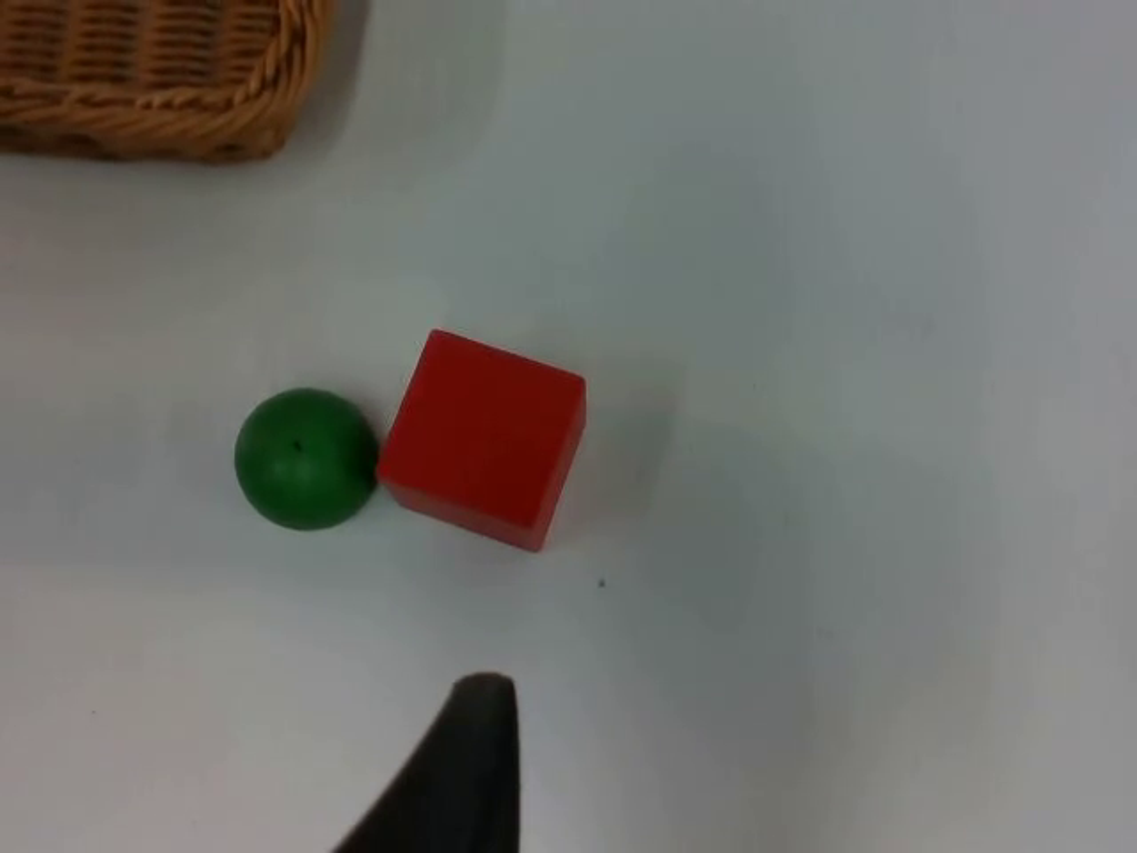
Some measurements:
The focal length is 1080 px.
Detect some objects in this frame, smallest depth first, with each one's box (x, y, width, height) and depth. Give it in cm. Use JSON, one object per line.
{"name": "red cube", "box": [378, 331, 208, 220], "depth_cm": 31.7}
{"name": "green ball", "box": [235, 389, 143, 141], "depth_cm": 32.4}
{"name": "brown wicker basket", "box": [0, 0, 336, 162], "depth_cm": 38.9}

